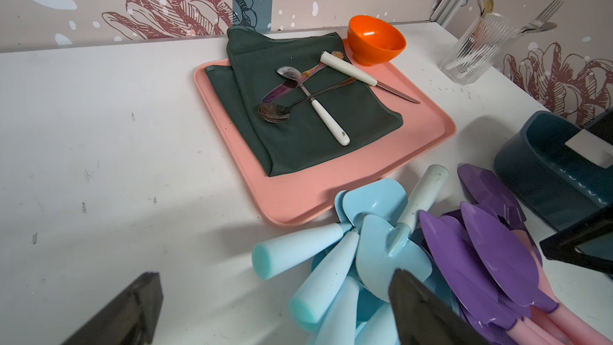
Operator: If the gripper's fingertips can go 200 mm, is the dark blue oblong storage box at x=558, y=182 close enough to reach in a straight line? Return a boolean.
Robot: False
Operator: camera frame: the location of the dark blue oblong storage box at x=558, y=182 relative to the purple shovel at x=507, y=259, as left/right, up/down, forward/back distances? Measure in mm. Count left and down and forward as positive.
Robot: [-110, -71, 48]
